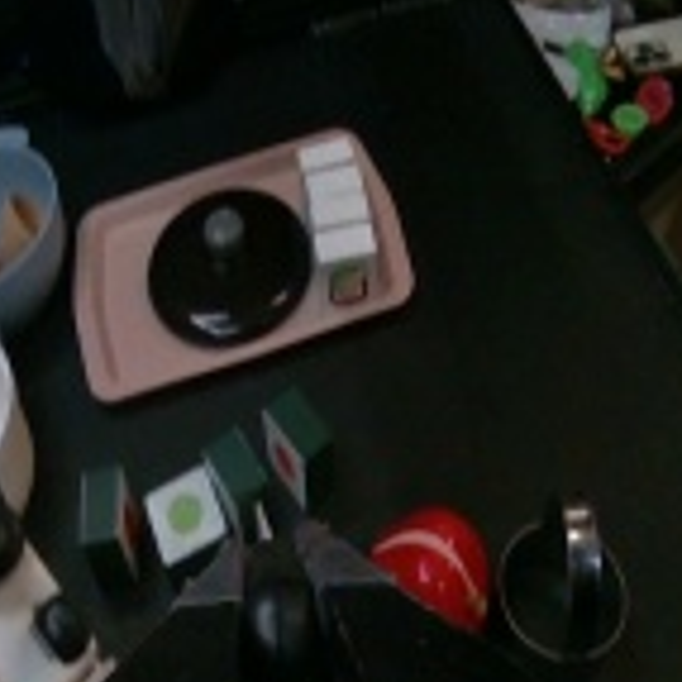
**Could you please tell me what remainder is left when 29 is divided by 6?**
The remainder is 5.

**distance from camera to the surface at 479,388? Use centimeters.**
44.6 centimeters.

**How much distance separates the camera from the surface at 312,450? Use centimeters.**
38.5 centimeters.

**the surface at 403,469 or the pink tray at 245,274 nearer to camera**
The surface at 403,469.

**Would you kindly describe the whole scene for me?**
A dark surface holds a pink tray with a round black lid and a row of white blocks on it. Green and white blocks, a shiny red object and a round metal-rimmed item sit nearer the gripper, while part of a blue bowl shows at the left. Some brightly coloured items are visible in the top right corner.

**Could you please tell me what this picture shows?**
It shows a dark tabletop seen from a gripper's camera, with a pink tray holding a black lid and white blocks, and several other small items around it.

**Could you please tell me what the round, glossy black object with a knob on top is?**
It looks like a pot lid.

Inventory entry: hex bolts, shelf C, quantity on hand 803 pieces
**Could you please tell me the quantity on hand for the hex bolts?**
803 pieces

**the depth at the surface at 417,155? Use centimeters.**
55.9 centimeters.

